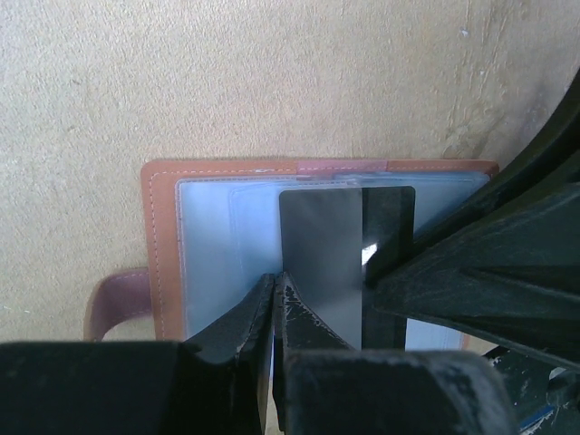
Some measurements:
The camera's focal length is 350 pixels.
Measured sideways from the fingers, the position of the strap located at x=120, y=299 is 0.060 m to the left.
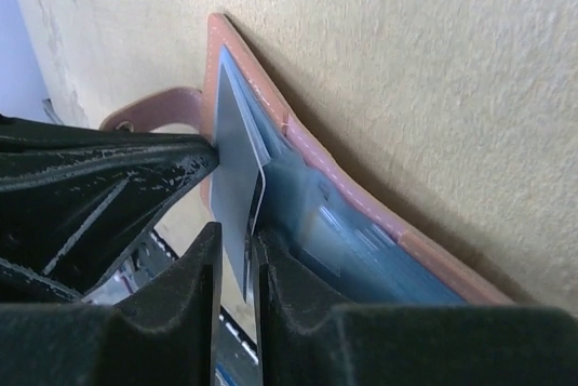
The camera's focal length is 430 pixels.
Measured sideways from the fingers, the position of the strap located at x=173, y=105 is 0.027 m to the left.
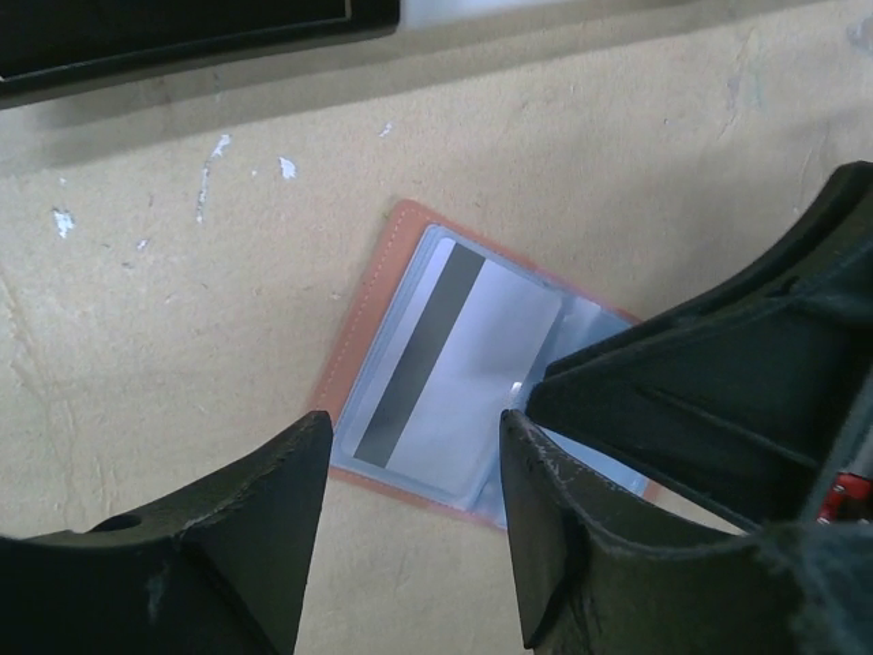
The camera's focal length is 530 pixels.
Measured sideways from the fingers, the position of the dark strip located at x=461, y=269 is 0.016 m to the right.
